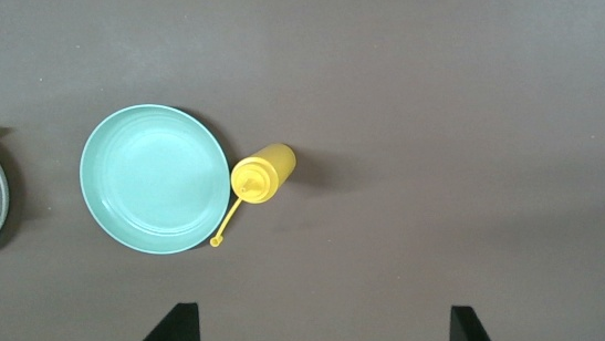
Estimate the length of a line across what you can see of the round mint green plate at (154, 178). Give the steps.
Actual size ~ 19.7 cm
Edges: (155, 105), (155, 254)
Size in the image = 254 - 105 = 149 px
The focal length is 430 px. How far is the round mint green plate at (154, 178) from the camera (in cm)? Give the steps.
Distance = focal length * actual size / size in the image = 430 * 19.7 / 149 = 56.9 cm
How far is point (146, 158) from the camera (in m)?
0.57
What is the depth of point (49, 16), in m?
0.55
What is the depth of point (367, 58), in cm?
54.0
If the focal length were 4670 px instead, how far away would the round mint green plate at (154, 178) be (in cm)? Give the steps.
Distance = focal length * actual size / size in the image = 4670 * 19.7 / 149 = 617.4 cm
